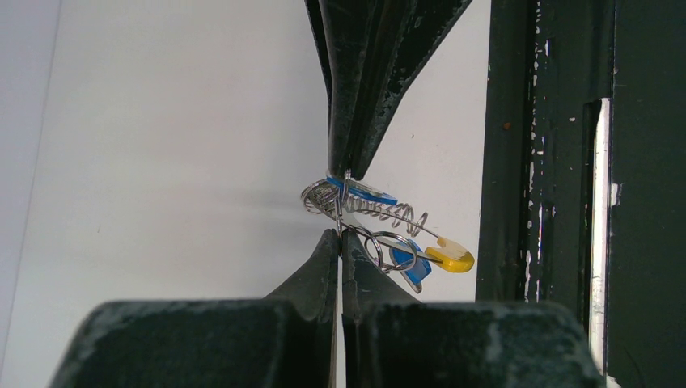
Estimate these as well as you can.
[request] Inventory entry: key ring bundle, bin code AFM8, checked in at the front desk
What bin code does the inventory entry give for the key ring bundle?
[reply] Bin code AFM8
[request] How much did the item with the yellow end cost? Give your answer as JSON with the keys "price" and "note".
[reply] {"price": null, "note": "The photo doesn't show what it cost, so I can't tell."}
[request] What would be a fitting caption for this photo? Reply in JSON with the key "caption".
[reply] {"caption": "Dark gripper jaws meeting at a small tangle of metal rings, a coil and colored pieces"}
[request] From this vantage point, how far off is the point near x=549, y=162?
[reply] roughly 30.7 cm
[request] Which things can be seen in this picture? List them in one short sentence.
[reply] There are dark gripper jaws, a bundle of metal rings and a wire coil with blue and yellow pieces, a pale surface, and a worn dark frame at the right.
